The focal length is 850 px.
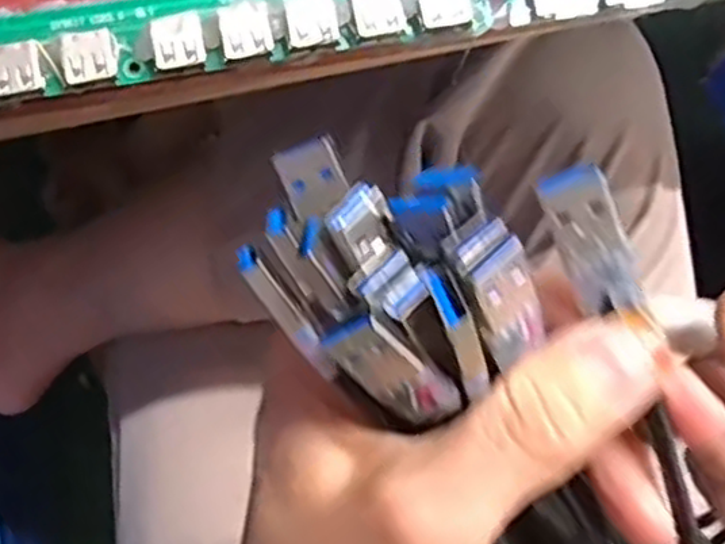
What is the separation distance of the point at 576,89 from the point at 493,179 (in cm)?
5.2

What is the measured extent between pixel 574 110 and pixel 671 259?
9.0 cm

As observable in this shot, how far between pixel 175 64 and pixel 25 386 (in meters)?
0.34

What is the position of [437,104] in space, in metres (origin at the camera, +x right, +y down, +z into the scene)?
(0.033, -0.075, 0.381)

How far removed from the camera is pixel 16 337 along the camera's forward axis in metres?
0.49

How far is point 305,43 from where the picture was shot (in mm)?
221

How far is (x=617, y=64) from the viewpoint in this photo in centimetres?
38.6

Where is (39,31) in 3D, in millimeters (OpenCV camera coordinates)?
(-86, -64, 216)

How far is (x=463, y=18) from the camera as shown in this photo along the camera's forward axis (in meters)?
0.23

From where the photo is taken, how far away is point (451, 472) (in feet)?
0.53

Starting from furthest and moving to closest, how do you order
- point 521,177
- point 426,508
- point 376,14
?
point 521,177 → point 376,14 → point 426,508

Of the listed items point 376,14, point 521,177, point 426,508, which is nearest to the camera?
point 426,508

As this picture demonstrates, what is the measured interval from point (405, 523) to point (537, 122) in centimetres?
25.5

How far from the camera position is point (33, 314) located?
48.8cm

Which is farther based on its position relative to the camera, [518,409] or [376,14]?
[376,14]

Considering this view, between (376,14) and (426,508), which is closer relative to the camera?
(426,508)

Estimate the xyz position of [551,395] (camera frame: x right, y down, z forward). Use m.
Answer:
(0.033, 0.022, 0.163)

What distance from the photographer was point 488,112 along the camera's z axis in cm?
38.0

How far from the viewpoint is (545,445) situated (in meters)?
0.16

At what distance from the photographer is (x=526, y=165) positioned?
38.5 centimetres

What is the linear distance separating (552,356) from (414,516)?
0.126 feet

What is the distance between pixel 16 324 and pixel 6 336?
10mm
